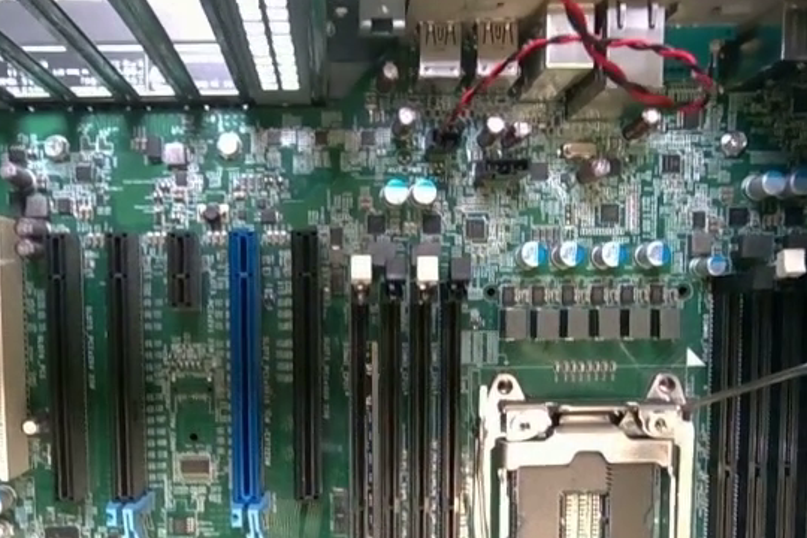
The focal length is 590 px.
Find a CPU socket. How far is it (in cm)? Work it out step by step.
Location: (588, 505)
Endpoints: (486, 516), (692, 516)
Size in the image = 692 - 486 = 206 px
Real size ~ 7.2 cm
Distance from the camera = focal length * real size / size in the image = 590 * 7.2 / 206 = 20.6 cm
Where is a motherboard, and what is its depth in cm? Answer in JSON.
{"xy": [229, 345], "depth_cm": 20.1}
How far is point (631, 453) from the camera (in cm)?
19.9
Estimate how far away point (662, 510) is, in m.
0.202
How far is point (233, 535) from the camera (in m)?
0.205
